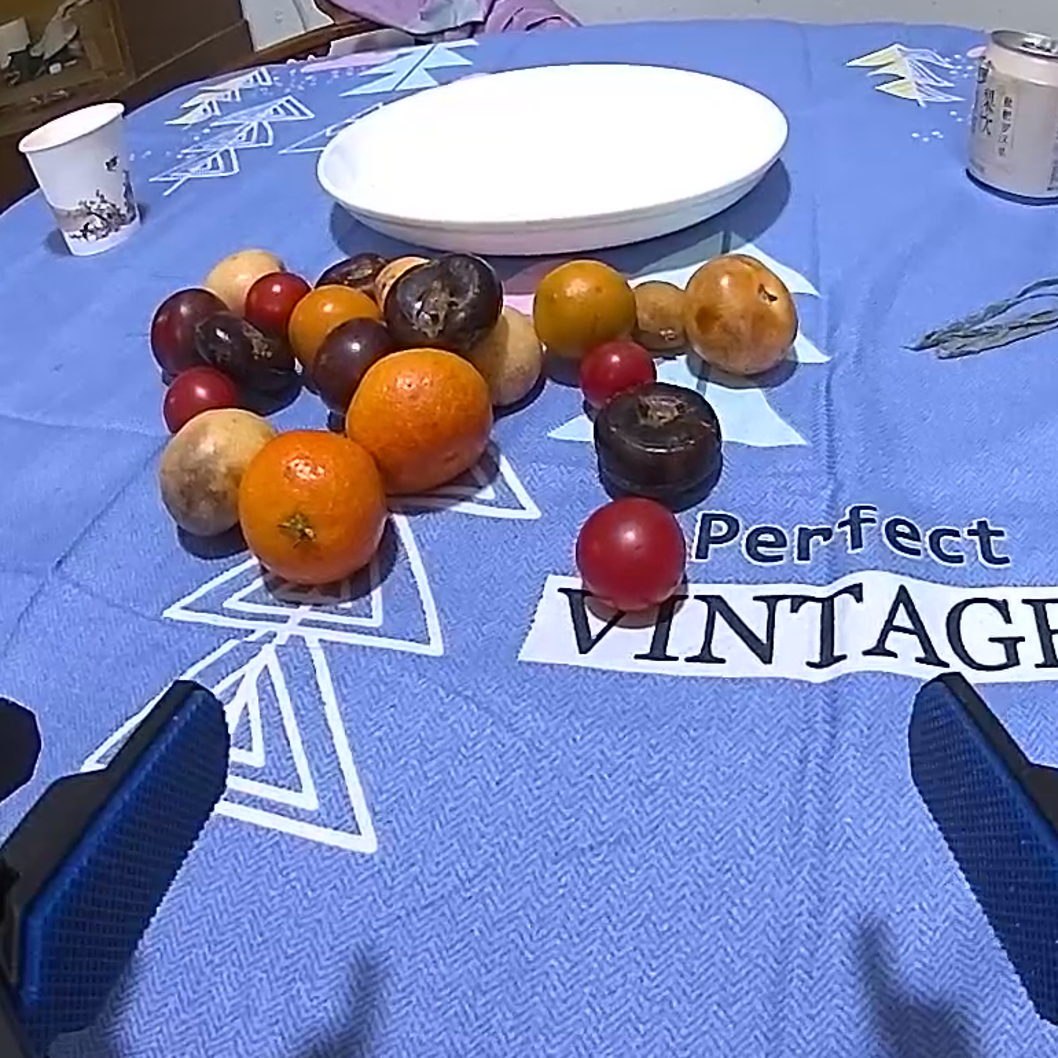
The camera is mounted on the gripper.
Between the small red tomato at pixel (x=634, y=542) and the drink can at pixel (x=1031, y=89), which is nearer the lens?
the small red tomato
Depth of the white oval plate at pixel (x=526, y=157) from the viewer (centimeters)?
about 47.9 centimeters
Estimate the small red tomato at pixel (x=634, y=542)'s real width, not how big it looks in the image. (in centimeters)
about 2.9 centimeters
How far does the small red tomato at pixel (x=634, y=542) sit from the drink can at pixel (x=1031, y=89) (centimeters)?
about 35.2 centimeters
